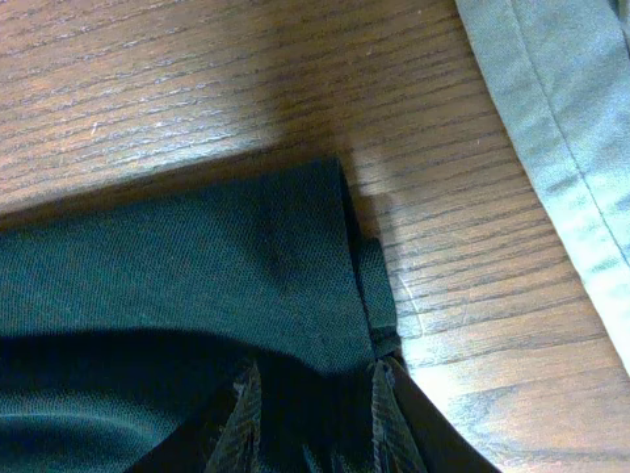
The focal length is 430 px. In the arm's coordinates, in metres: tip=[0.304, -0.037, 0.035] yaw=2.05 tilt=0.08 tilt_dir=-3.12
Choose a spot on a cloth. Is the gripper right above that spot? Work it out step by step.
Cloth: pixel (600, 66)
Going straight down, the gripper lands at: (314, 312)
Error right in the image ≈ 0.074 m
Error up in the image ≈ 0.069 m
Image right, in the arm's axes = (cos(yaw), sin(yaw)) = (cos(2.05), sin(2.05)) = (-0.461, 0.887)
Image up, in the arm's axes = (-sin(yaw), cos(yaw)) = (-0.887, -0.461)
Move = error right × image right + error up × image up = 0.074 × (-0.461, 0.887) + 0.069 × (-0.887, -0.461) = (-0.095, 0.034) m
Goal = tip + move = (0.304, -0.037) + (-0.095, 0.034) = (0.209, -0.003) m
Distance to move = √((-0.095)² + 0.034²) = 0.101 m
Lined up (within 0.02 m)? 0.101 ≥ 0.02, so no
